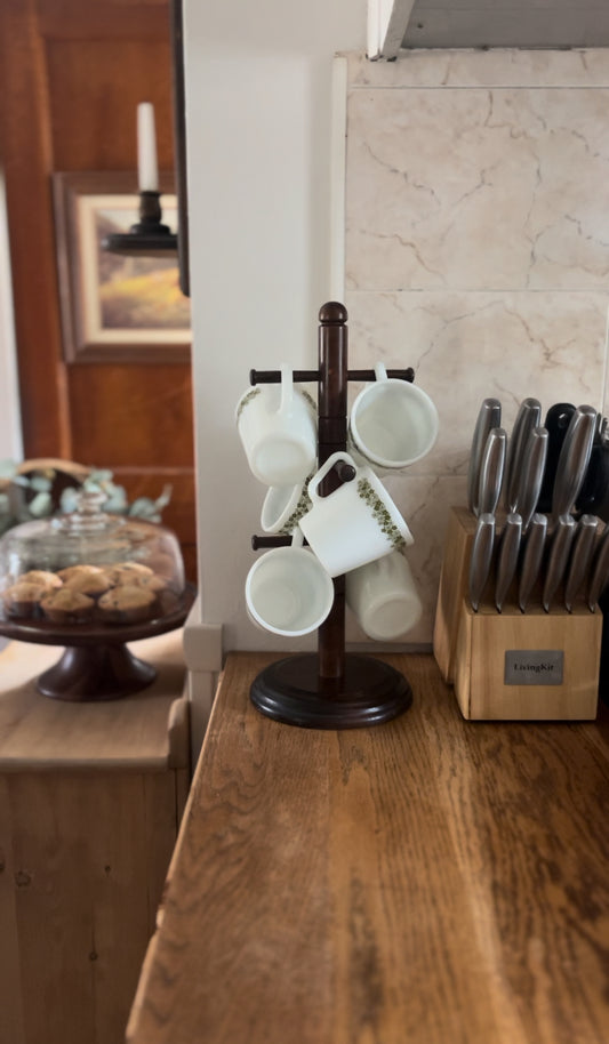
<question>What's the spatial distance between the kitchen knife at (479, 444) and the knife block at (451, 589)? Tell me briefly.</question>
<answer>~0.13m</answer>
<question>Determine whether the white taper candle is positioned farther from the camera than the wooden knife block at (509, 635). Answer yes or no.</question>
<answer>Yes.</answer>
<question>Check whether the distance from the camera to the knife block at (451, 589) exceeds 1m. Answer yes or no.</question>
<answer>Yes.</answer>
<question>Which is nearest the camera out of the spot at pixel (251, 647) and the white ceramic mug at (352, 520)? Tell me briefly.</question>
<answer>I'd say the white ceramic mug at (352, 520).</answer>
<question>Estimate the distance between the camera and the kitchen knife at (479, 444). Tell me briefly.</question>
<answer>Around 1.26m.</answer>
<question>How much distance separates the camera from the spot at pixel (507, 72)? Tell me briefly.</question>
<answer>Approximately 1.28m.</answer>
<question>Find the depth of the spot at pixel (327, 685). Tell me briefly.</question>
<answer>About 1.23m from the camera.</answer>
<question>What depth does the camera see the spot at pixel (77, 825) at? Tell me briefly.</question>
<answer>Its depth is about 1.37m.</answer>
